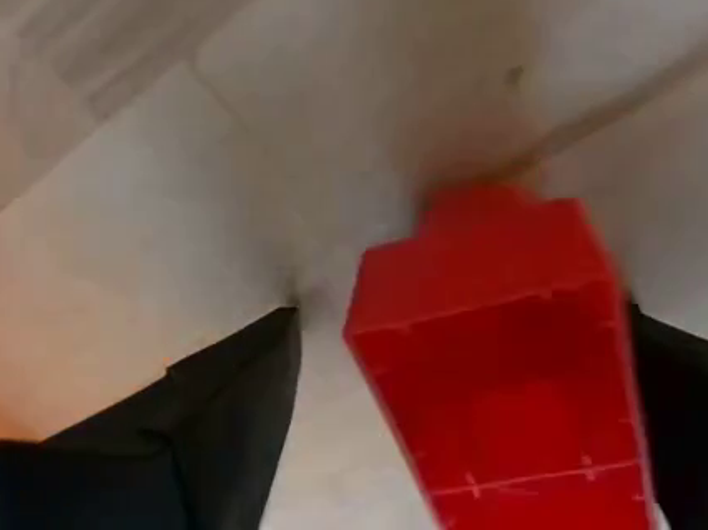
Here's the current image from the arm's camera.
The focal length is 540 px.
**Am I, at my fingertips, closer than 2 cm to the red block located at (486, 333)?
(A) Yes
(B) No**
B

